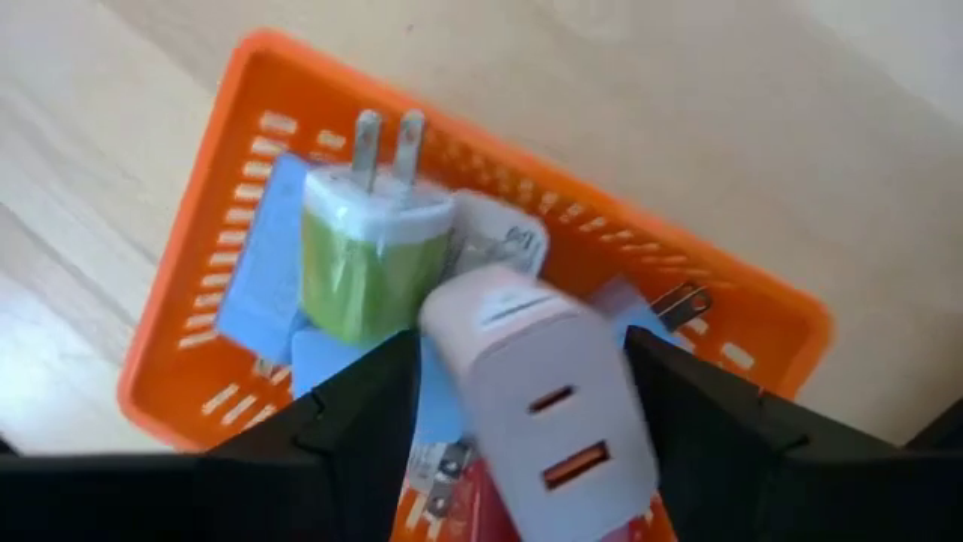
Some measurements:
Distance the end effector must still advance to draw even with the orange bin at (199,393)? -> 2.6cm.
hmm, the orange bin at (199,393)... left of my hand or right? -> Left.
